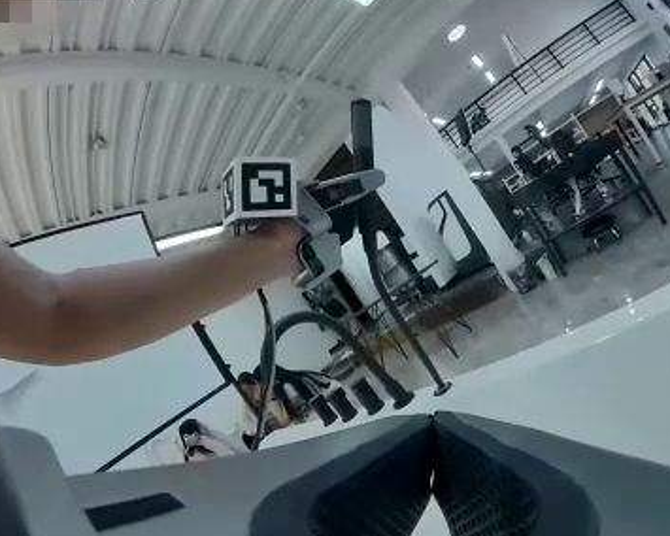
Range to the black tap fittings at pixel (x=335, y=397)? Approx. 0.74 metres.
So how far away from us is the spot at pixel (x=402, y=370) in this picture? Approx. 2.70 metres.
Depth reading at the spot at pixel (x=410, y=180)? Approx. 3.70 metres.
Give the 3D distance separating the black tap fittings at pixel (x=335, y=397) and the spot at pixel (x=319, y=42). Approx. 2.83 metres.
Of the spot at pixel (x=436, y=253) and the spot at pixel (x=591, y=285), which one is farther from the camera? The spot at pixel (x=436, y=253).
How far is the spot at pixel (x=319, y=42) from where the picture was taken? Approx. 2.29 metres.
